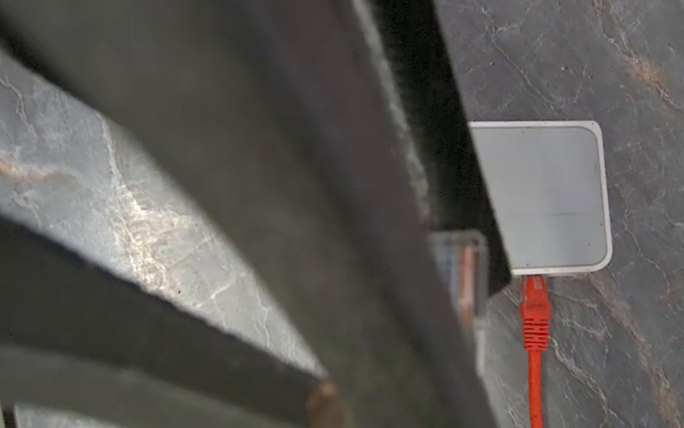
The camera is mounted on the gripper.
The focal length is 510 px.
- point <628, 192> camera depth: 24.8 cm
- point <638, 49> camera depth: 26.2 cm
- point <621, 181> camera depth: 25.0 cm
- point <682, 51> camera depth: 26.0 cm
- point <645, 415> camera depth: 22.8 cm
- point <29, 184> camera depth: 27.1 cm
